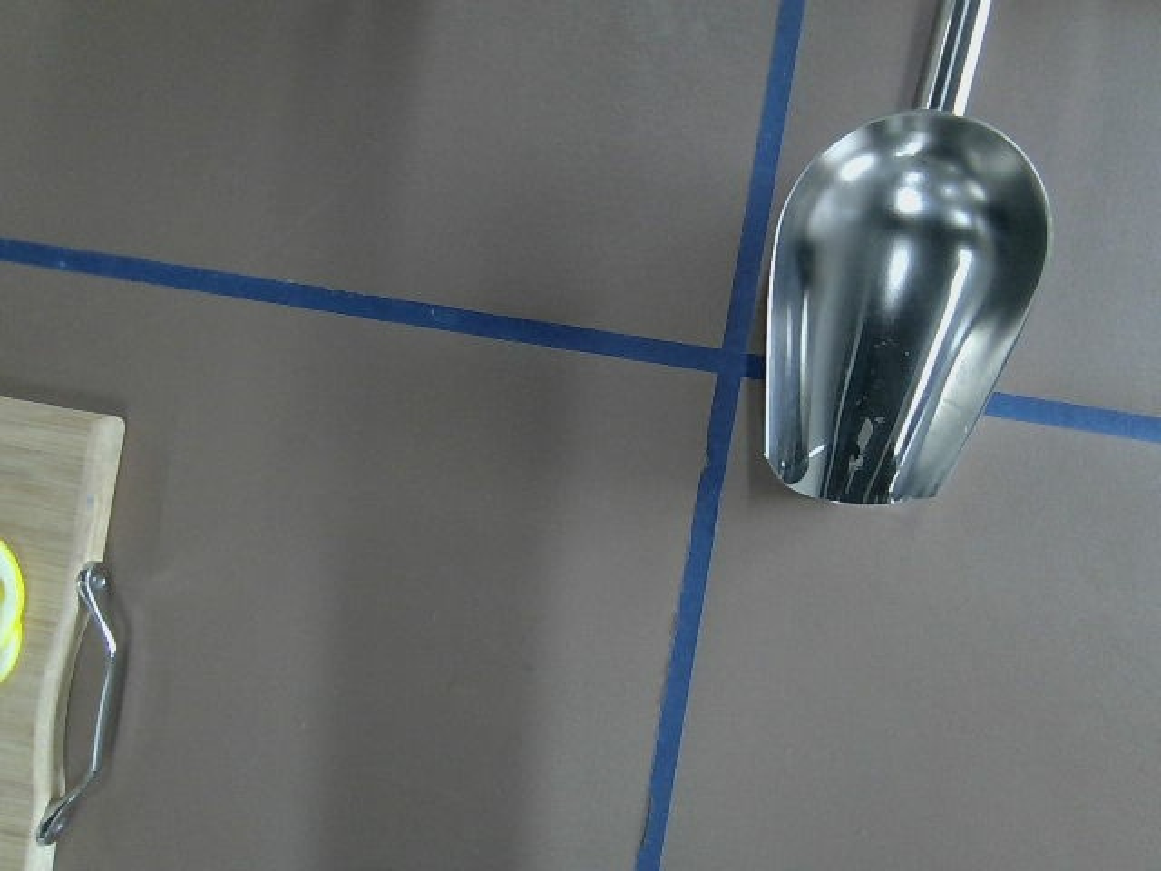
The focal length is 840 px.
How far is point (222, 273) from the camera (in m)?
0.357
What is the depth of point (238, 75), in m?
0.357
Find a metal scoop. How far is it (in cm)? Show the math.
Location: (906, 307)
Edge pixels: (818, 497), (977, 64)
Span in the image = sqrt((977 - 818)^2 + (497 - 64)^2) = 461 px
True span ≈ 18.7 cm
Depth = focal length * true span / span in the image = 840 * 18.7 / 461 = 34.1 cm
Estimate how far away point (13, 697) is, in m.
0.343
